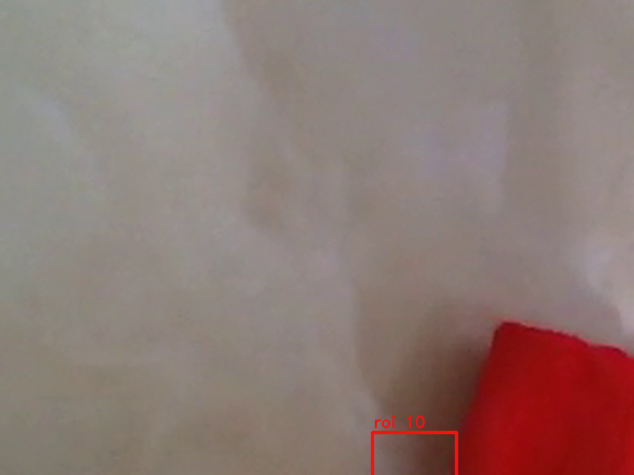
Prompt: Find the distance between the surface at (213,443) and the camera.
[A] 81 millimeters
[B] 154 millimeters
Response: [A] 81 millimeters

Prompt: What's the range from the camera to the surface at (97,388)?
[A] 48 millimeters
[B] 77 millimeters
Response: [B] 77 millimeters

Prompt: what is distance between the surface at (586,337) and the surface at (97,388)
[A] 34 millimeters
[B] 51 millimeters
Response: [B] 51 millimeters

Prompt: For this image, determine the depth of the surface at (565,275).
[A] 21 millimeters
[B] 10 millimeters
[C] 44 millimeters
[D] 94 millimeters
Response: [D] 94 millimeters

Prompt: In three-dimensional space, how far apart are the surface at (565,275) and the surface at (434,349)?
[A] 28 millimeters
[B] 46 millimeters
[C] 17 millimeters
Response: [C] 17 millimeters

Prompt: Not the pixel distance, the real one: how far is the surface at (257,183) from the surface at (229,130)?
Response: 5 millimeters.

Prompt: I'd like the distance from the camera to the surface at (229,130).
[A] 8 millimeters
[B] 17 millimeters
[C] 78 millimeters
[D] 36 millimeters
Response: [C] 78 millimeters

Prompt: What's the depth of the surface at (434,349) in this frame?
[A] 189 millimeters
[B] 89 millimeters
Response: [B] 89 millimeters

